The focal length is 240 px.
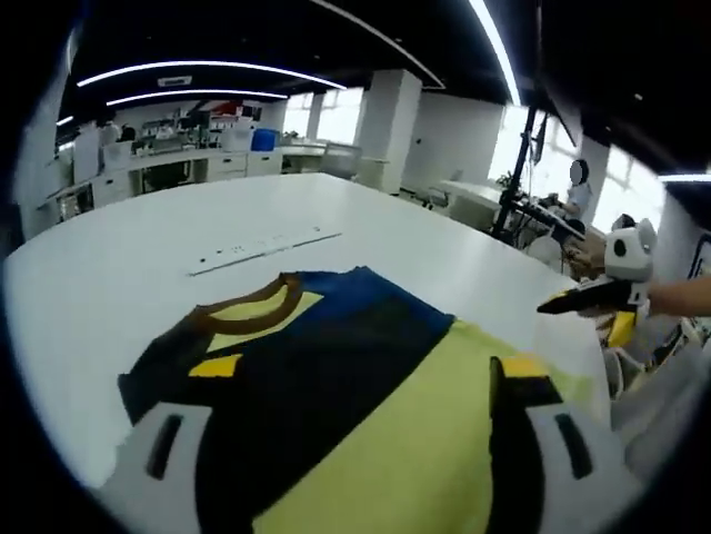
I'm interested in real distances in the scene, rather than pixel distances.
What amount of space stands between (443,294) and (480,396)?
6.99 inches

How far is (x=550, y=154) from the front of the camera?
3.211m

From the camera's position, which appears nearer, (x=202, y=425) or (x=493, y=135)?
(x=202, y=425)

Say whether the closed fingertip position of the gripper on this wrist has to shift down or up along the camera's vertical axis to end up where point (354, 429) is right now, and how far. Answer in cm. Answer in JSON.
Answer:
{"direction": "down", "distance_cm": 7.7}

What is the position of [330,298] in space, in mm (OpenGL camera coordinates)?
(-43, -45, -274)

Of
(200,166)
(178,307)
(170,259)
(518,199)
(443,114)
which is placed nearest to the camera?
(178,307)

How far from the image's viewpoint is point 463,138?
4.262 m

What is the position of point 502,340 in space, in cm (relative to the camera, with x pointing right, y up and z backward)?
(18.0, -10.6, -25.8)

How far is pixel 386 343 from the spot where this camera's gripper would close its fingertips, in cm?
11.1

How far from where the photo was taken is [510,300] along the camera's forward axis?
352 mm

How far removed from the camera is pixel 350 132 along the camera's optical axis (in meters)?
5.126

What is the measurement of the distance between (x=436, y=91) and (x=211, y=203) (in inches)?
222.26

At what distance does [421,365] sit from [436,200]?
305.1 centimetres

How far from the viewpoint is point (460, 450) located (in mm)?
130

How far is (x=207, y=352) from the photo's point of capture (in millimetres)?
163

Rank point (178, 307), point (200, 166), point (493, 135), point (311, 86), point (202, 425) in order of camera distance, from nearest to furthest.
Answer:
1. point (202, 425)
2. point (178, 307)
3. point (200, 166)
4. point (493, 135)
5. point (311, 86)

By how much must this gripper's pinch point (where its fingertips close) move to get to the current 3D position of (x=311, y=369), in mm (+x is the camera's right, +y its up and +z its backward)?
(-45, -44, -58)

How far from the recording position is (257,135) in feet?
6.672

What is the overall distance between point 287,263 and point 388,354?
204 mm

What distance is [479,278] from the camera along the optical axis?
1.334 ft

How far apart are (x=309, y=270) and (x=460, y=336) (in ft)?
0.726

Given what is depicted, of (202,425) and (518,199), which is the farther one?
(518,199)

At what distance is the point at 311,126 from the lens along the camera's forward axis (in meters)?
5.715

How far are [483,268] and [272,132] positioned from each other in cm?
252.2

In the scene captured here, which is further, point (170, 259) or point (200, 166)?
point (200, 166)

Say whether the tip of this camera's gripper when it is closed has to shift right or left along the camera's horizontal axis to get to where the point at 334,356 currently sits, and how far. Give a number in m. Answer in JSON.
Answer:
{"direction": "left", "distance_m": 0.027}

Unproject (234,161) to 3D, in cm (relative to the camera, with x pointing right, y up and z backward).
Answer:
(-124.2, 92.9, -181.6)
